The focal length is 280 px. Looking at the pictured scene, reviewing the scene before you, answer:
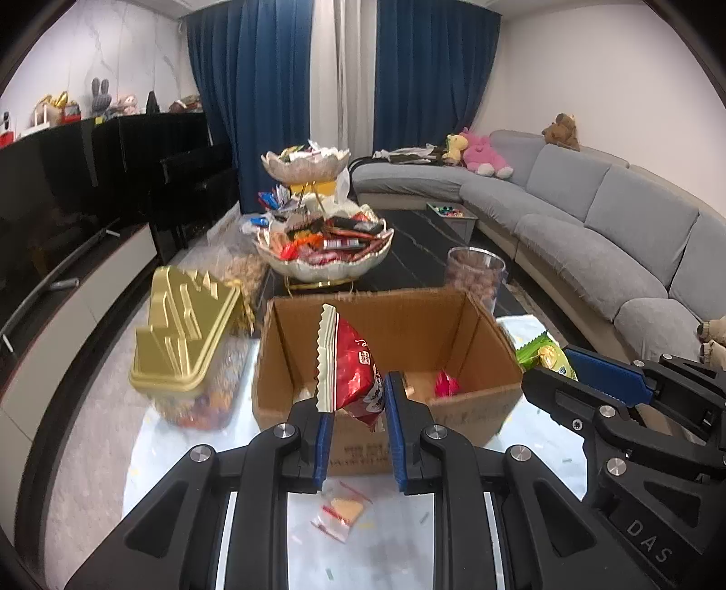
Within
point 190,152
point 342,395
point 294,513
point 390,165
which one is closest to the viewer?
point 342,395

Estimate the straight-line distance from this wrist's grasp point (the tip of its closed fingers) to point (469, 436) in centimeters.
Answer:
17.9

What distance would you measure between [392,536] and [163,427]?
334mm

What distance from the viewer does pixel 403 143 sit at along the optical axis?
229.7cm

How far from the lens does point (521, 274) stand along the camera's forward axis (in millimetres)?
1352

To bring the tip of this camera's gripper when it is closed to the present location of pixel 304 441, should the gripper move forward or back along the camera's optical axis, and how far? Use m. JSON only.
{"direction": "back", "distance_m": 0.054}

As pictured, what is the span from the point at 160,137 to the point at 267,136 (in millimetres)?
966

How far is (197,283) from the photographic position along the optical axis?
12.85 inches

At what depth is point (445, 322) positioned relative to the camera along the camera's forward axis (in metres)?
0.337

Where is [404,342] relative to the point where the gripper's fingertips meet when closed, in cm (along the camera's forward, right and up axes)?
(22.0, 5.7, -0.9)

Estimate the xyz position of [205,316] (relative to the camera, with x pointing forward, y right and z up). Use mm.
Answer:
(321, -199, -11)

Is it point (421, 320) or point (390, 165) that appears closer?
point (421, 320)

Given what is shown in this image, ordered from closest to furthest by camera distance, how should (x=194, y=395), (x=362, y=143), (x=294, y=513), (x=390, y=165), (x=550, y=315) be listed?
(x=294, y=513)
(x=194, y=395)
(x=550, y=315)
(x=390, y=165)
(x=362, y=143)

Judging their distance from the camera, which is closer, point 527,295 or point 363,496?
point 363,496

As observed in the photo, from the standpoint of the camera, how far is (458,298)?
319 mm

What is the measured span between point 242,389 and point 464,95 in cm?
295.6

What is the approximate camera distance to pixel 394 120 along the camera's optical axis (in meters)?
2.156

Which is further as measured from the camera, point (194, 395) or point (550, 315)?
point (550, 315)

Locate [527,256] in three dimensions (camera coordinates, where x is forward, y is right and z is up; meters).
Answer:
(1.163, 0.813, 0.252)

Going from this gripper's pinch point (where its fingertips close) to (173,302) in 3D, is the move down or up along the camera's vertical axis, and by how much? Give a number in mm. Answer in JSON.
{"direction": "up", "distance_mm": 42}

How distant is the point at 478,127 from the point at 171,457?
127.16 inches

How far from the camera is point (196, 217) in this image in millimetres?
1691

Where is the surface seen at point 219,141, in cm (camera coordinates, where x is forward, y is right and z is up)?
(205.1, -132.8, 157.9)

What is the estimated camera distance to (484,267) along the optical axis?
0.436 m

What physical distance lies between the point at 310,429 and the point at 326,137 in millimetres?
2565

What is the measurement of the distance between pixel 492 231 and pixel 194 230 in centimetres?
221.4

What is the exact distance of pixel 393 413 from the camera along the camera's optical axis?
0.299 feet
